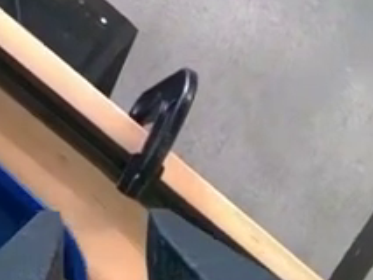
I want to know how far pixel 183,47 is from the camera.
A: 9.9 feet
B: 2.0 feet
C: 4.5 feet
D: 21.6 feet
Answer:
C
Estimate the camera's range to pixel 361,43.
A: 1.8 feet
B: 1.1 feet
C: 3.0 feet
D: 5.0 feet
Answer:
D
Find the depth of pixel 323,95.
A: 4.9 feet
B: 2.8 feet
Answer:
A
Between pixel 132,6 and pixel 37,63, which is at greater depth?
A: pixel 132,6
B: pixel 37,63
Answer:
A
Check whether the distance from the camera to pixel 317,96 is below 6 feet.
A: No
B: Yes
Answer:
B
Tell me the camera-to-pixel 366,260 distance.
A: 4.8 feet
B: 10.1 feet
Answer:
A
